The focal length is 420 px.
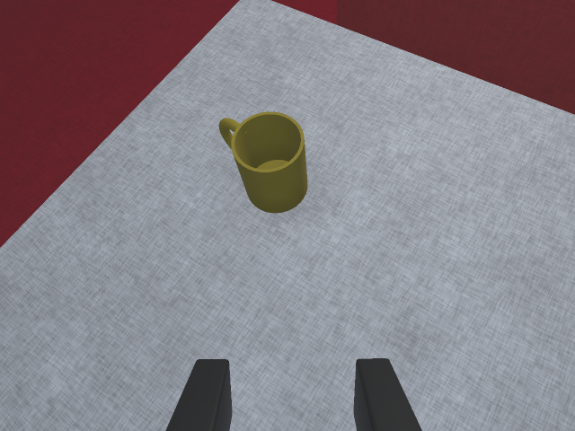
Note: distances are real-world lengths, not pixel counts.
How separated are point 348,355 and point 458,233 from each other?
6.25 inches

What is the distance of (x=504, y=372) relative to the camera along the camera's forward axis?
0.35 meters

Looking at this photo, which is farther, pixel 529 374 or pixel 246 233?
pixel 246 233

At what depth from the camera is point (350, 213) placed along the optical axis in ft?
1.38

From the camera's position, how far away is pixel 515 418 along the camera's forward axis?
331 mm

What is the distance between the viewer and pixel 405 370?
0.35 metres

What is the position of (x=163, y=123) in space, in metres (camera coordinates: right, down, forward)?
(-0.146, -0.109, 0.492)

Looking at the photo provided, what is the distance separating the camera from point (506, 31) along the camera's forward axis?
70.8 cm

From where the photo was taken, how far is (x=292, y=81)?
1.652 ft

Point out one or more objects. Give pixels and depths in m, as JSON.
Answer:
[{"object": "mug", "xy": [269, 151], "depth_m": 0.436}]

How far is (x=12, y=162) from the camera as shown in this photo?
1334 millimetres

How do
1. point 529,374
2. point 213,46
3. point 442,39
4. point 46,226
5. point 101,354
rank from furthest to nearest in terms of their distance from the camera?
point 442,39
point 213,46
point 46,226
point 101,354
point 529,374

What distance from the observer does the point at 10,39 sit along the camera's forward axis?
5.222 feet

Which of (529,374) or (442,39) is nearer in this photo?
(529,374)

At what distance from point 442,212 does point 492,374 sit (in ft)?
0.50

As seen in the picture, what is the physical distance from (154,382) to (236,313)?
0.09 metres

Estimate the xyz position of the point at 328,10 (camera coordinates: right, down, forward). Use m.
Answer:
(0.149, -0.748, 1.518)

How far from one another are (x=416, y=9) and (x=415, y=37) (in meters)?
0.06
